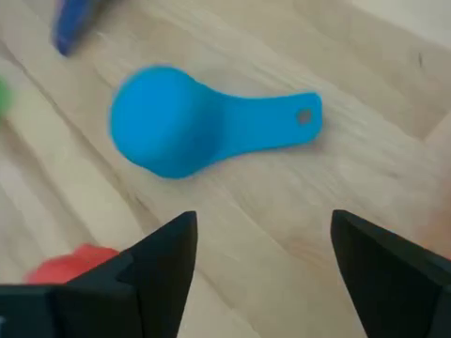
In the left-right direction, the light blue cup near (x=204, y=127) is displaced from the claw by 2.8 centimeters to the left.
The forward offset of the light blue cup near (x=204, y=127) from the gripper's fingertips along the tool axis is 8.2 centimeters.
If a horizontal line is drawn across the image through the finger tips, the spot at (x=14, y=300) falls below it.
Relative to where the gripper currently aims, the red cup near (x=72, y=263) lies 11.1 centimeters to the left and 6.5 centimeters down.
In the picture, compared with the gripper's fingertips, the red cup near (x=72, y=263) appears lower.
